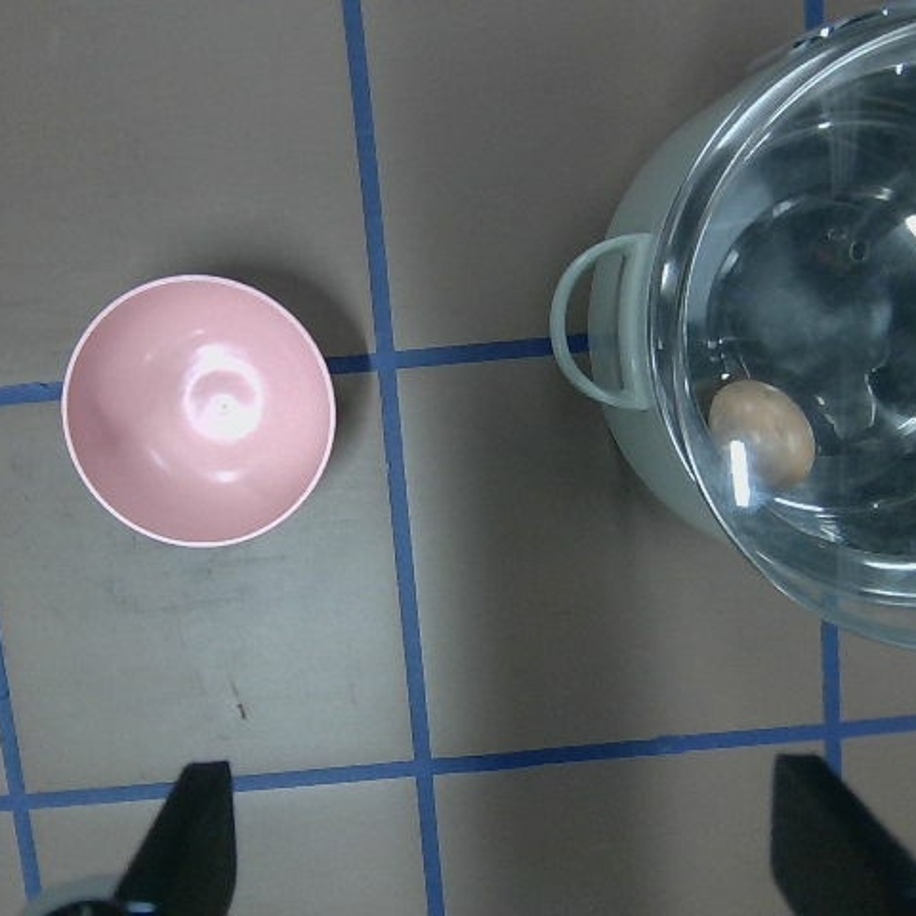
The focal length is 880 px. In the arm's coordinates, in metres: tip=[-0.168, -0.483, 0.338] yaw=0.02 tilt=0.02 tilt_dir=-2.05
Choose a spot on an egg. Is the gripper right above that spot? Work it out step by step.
Egg: at (758, 424)
Where the gripper would land: (454, 489)
Gap right in the picture ≈ 0.141 m
Gap up in the picture ≈ 0.042 m
Picture right, in the arm's axes = (cos(yaw), sin(yaw)) = (cos(0.02), sin(0.02)) = (1.000, 0.020)
Picture up, in the arm's axes = (-sin(yaw), cos(yaw)) = (-0.020, 1.000)
Move = gap right × picture right + gap up × picture up = 0.141 × (1.000, 0.020) + 0.042 × (-0.020, 1.000) = (0.140, 0.045) m
Target = tip + move = (-0.168, -0.483) + (0.140, 0.045) = (-0.028, -0.438) m
Distance to move = √(0.140² + 0.045²) = 0.147 m
Lined up (within 0.02 m)? 0.147 ≥ 0.02, so no
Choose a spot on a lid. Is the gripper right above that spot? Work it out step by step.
Lid: at (869, 176)
Where the gripper would land: (454, 489)
Gap right in the picture ≈ 0.198 m
Gap up in the picture ≈ 0.160 m
Picture right, in the arm's axes = (cos(yaw), sin(yaw)) = (cos(0.02), sin(0.02)) = (1.000, 0.020)
Picture up, in the arm's axes = (-sin(yaw), cos(yaw)) = (-0.020, 1.000)
Move = gap right × picture right + gap up × picture up = 0.198 × (1.000, 0.020) + 0.160 × (-0.020, 1.000) = (0.195, 0.164) m
Target = tip + move = (-0.168, -0.483) + (0.195, 0.164) = (0.027, -0.319) m
Distance to move = √(0.195² + 0.164²) = 0.255 m
Lined up (within 0.02 m)? 0.255 ≥ 0.02, so no
